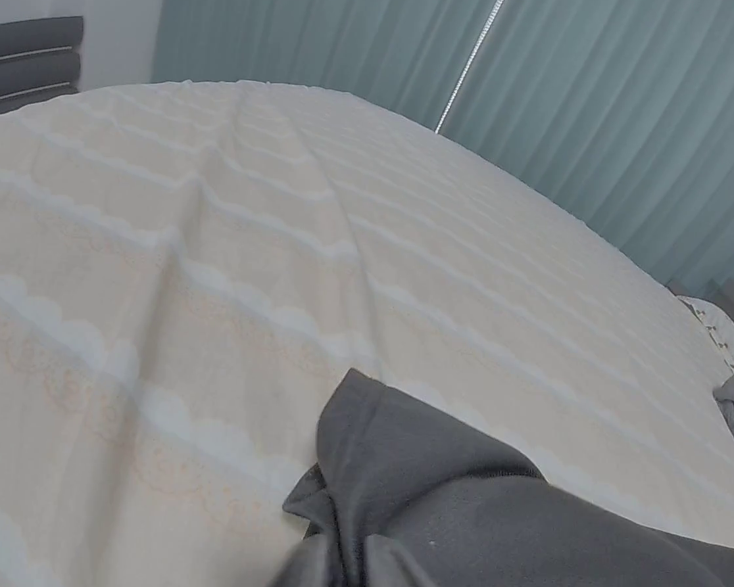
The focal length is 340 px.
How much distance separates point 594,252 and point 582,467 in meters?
0.748

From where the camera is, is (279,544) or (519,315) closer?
(279,544)

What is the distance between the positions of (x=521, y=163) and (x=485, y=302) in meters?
1.400

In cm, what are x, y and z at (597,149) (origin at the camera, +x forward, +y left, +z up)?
(128.7, -96.5, 64.8)

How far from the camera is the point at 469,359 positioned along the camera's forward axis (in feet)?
0.688

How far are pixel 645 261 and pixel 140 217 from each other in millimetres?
1906

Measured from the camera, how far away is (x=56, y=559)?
5.4cm

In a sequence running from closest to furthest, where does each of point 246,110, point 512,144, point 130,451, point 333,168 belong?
1. point 130,451
2. point 333,168
3. point 246,110
4. point 512,144

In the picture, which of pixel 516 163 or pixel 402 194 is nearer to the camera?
pixel 402 194

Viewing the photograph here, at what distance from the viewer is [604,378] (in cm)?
27.5

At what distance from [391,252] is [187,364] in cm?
18.7

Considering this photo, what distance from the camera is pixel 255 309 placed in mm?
165

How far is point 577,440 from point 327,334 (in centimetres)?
17.8

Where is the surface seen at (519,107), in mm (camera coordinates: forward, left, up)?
(1323, -631, 795)

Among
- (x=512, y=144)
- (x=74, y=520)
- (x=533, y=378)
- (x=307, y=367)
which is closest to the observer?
(x=74, y=520)

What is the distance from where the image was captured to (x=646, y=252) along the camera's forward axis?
1380mm

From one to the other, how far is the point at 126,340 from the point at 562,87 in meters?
1.673

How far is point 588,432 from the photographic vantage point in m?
0.204

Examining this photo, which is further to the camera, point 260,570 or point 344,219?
point 344,219

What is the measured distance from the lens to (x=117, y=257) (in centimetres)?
15.3

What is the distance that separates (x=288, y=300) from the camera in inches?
7.11

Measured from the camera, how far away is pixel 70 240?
15.1cm

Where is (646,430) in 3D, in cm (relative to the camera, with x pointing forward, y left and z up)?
(24.3, -25.8, -10.9)
